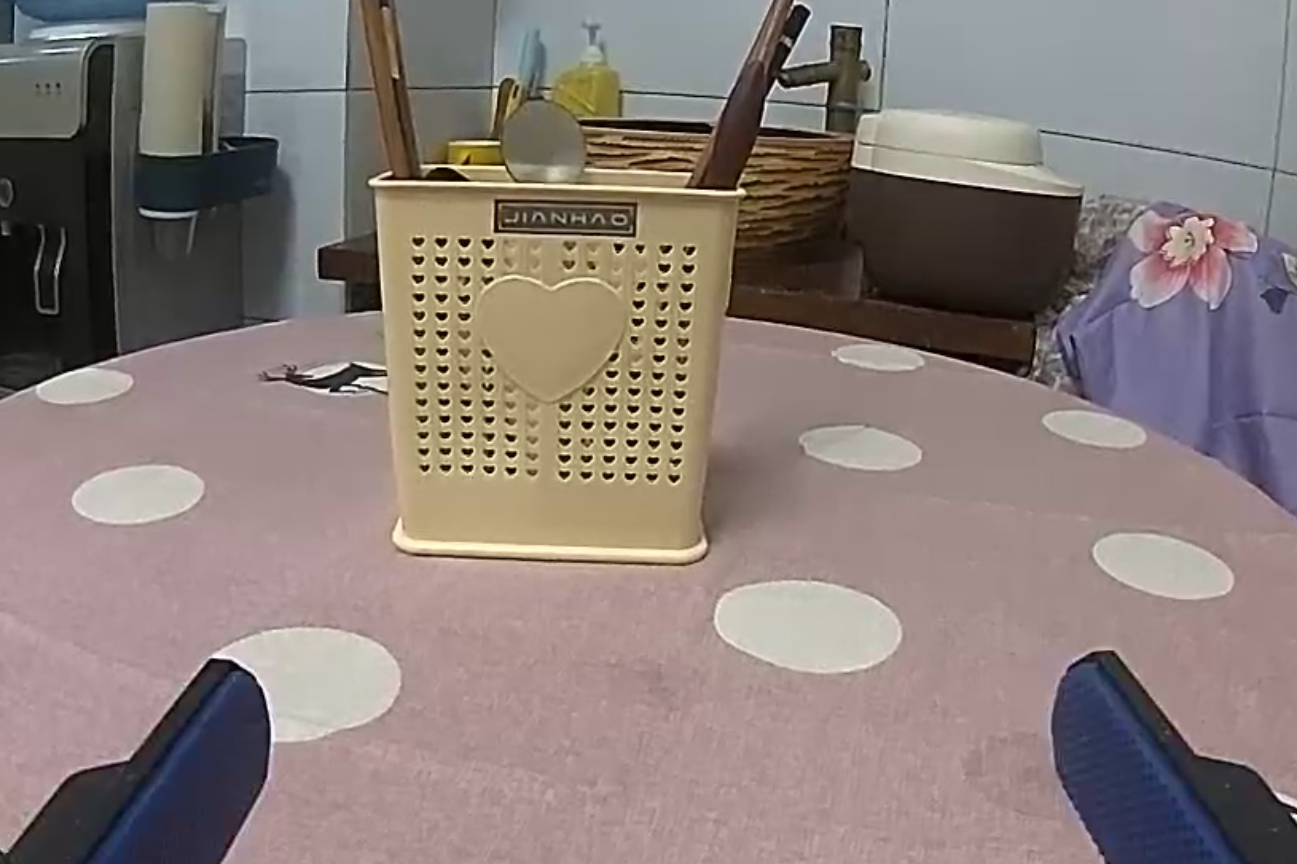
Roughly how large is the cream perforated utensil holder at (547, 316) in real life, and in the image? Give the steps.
True span: about 12.8 cm
Edges: (386, 359), (715, 369)
Span in pixels = sqrt((715 - 386)^2 + (369 - 359)^2) = 329 px
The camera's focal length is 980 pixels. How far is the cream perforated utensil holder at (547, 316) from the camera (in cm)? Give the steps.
Depth = focal length * true span / span in pixels = 980 * 12.8 / 329 = 38.1 cm
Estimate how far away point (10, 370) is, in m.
1.01
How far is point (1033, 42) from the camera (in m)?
1.22
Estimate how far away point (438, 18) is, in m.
1.25
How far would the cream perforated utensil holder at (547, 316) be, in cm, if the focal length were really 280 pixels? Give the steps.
Depth = focal length * true span / span in pixels = 280 * 12.8 / 329 = 10.9 cm
